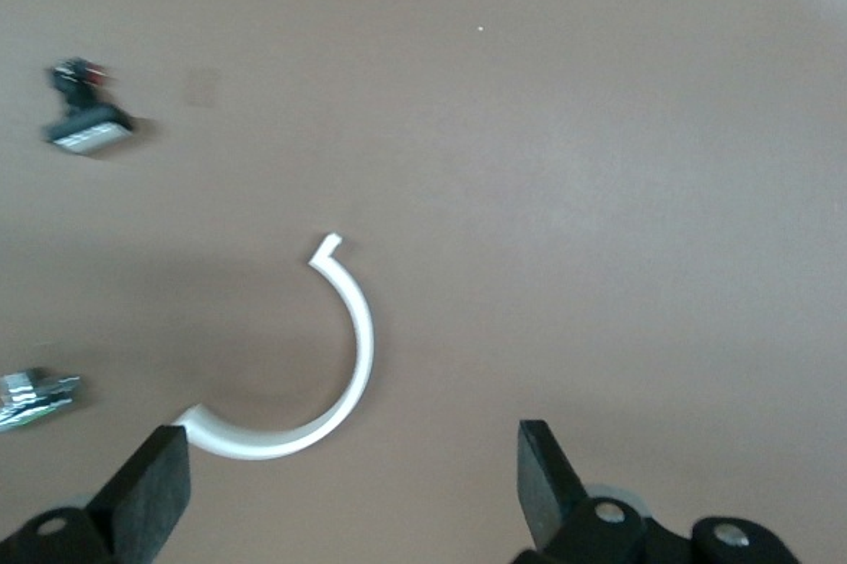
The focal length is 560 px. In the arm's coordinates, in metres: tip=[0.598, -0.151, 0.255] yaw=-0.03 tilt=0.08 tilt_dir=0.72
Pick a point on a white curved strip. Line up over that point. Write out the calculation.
White curved strip: pixel (228, 440)
Spot straight below the gripper: (357, 298)
Gap right in the picture ≈ -0.097 m
Gap up in the picture ≈ -0.103 m
Picture right, in the arm's axes = (cos(yaw), sin(yaw)) = (cos(-0.03), sin(-0.03)) = (1.000, -0.030)
Picture up, in the arm's axes = (-sin(yaw), cos(yaw)) = (0.030, 1.000)
Move = gap right × picture right + gap up × picture up = -0.097 × (1.000, -0.030) + (-0.103) × (0.030, 1.000) = (-0.100, -0.100) m
New position = tip + move = (0.598, -0.151) + (-0.100, -0.100) = (0.498, -0.251) m
Distance to move = √((-0.100)² + (-0.100)²) = 0.141 m
Lined up to begin with (within 0.02 m)? 0.141 ≥ 0.02, so no
